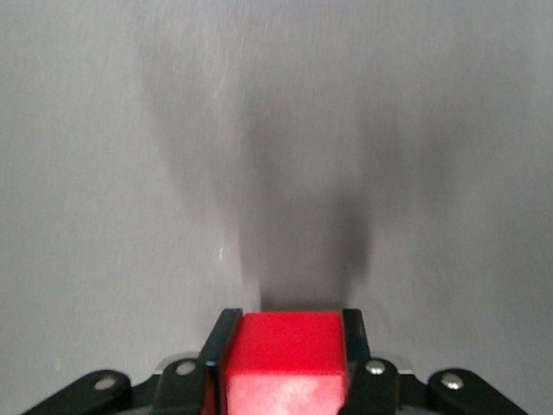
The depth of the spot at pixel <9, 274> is 18.6 cm.
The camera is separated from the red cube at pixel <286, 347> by 13.6 cm.
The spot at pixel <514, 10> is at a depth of 14.4 cm.
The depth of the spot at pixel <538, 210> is 16.3 cm.
